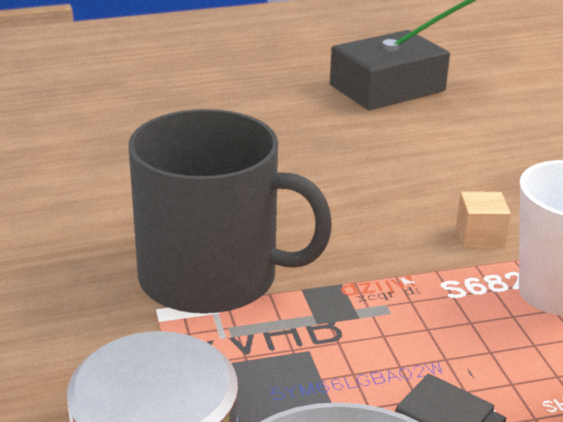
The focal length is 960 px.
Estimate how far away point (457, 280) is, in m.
0.619
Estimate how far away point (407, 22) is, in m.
1.016
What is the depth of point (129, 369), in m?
0.488
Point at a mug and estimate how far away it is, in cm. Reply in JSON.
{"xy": [212, 217], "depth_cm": 54.9}
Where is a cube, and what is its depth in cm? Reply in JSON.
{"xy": [483, 219], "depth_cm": 64.2}
